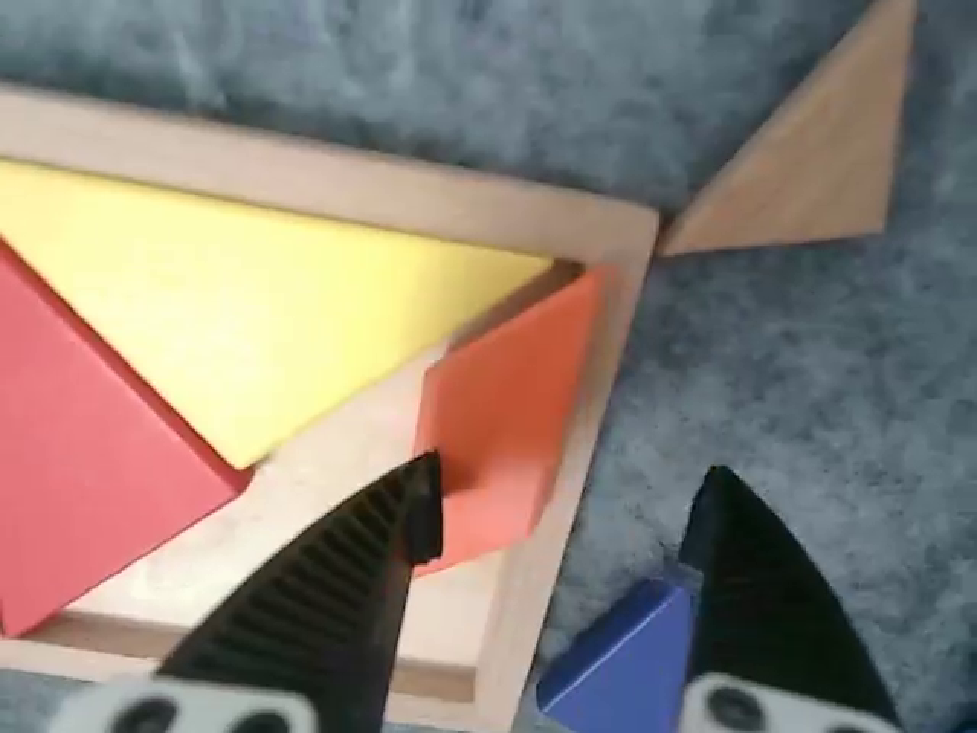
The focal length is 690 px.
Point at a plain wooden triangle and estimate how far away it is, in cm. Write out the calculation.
Pixel: (808, 151)
Edges: (773, 114), (886, 218)
Size in pixels = √((886 - 773)² + (218 - 114)²) = 154 px
Physical size ≈ 2.3 cm
Distance = focal length × physical size / size in pixels = 690 × 2.3 / 154 = 10.3 cm
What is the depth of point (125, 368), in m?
0.120
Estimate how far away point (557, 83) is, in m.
0.105
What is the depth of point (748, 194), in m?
0.104
